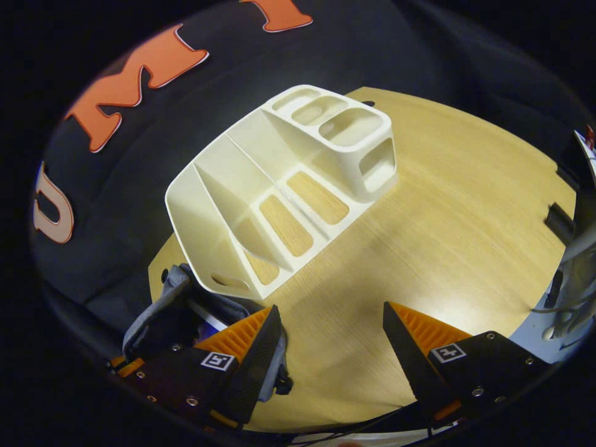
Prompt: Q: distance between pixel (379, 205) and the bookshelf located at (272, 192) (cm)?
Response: Just about 23.2 cm.

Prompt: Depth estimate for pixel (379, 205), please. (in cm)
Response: I'd say 30.8 cm.

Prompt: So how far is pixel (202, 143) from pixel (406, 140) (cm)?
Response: I'd say 49.8 cm.

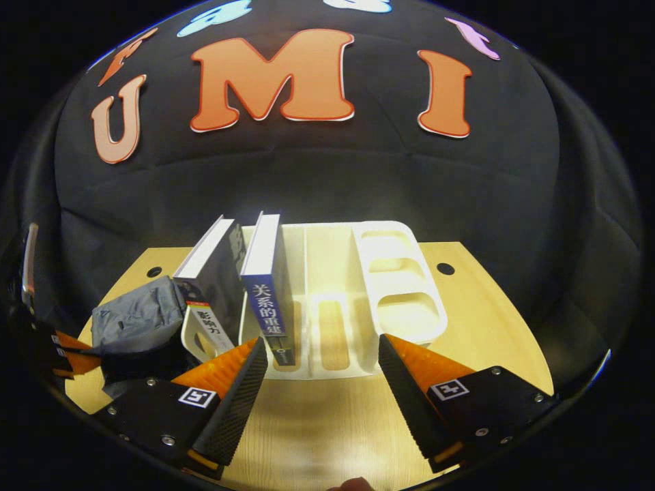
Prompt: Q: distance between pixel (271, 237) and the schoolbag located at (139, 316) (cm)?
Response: Just about 38.0 cm.

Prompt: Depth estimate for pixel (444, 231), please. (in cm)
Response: I'd say 63.9 cm.

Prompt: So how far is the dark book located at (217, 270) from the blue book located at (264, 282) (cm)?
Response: I'd say 7.3 cm.

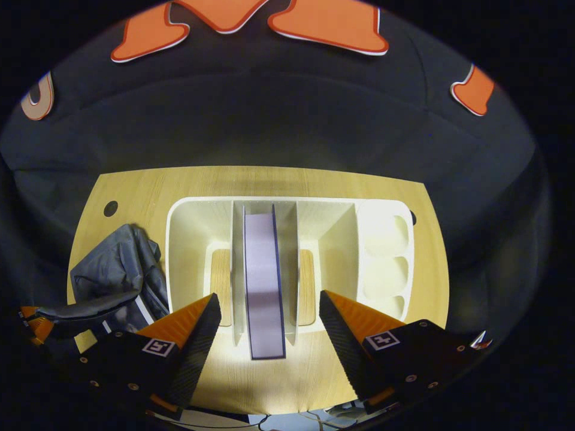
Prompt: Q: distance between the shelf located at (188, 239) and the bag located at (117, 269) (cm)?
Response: Just about 20.3 cm.

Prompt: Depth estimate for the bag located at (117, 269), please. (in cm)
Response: I'd say 26.4 cm.

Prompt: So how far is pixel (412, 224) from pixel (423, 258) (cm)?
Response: I'd say 29.4 cm.

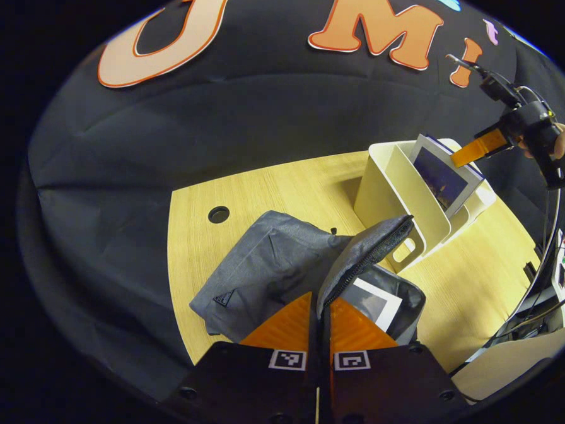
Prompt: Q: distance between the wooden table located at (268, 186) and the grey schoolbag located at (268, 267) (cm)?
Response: Just about 29.3 cm.

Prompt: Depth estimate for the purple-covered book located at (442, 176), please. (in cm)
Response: I'd say 30.9 cm.

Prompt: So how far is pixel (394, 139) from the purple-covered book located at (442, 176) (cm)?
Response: I'd say 41.9 cm.

